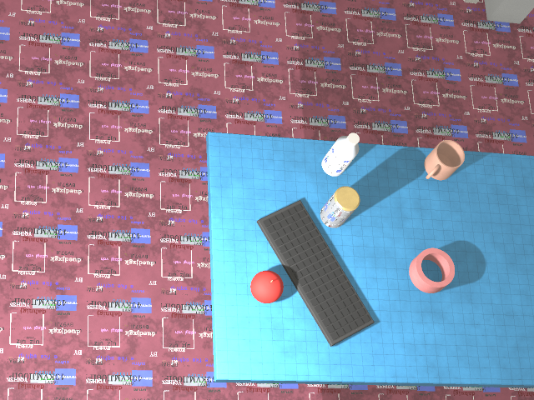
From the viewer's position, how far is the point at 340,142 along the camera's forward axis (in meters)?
2.963

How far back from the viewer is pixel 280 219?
296.1 cm

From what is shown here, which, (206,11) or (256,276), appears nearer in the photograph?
(256,276)

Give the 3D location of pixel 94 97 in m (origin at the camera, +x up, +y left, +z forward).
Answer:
(0.333, 0.561, 3.890)

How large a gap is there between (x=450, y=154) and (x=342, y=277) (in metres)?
0.481

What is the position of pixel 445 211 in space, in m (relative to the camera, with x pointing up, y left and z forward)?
(-0.029, -0.467, 3.117)

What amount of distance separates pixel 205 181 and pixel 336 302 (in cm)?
107.8

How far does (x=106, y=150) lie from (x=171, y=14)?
0.575m

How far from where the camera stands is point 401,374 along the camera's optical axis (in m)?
2.905

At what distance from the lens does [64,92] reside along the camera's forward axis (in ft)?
12.696

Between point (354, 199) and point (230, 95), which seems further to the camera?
point (230, 95)

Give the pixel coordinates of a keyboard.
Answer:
(315, 272)

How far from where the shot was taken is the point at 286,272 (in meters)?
2.925

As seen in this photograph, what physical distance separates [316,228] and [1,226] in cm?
114.1

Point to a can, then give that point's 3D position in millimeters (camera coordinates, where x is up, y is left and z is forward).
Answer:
(340, 207), at (-17, -177, 2902)

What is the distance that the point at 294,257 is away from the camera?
2.930 metres

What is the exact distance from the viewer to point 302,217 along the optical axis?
298.2 cm

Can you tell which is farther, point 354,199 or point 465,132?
point 465,132

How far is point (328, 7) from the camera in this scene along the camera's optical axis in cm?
427.7
